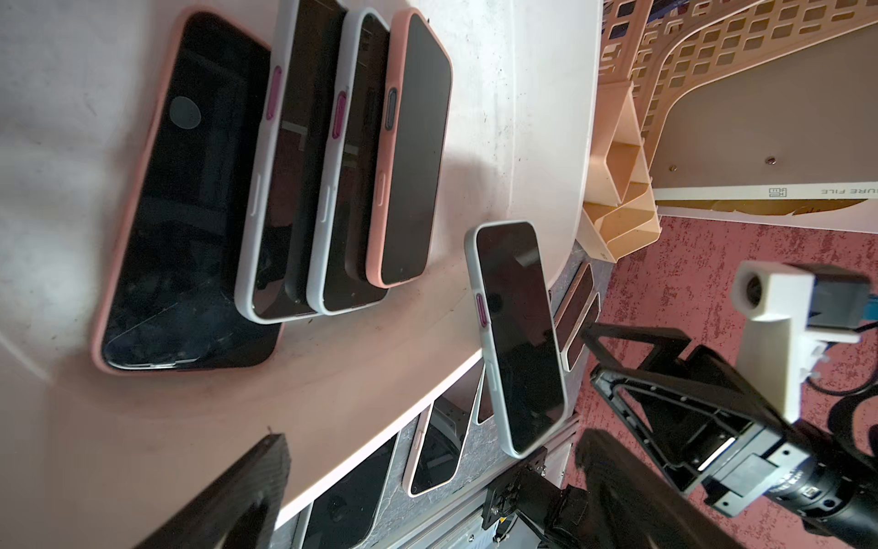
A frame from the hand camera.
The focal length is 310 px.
L/R of the pink-cased phone at pixel x=400, y=24 w.r.t. gripper	left
forward gap from the fingertips along the tool axis to the pink-cased phone at pixel x=400, y=24	145 millimeters
the pink-cased phone at pixel x=400, y=24 vertical misalignment, end effector frame	125 millimeters up
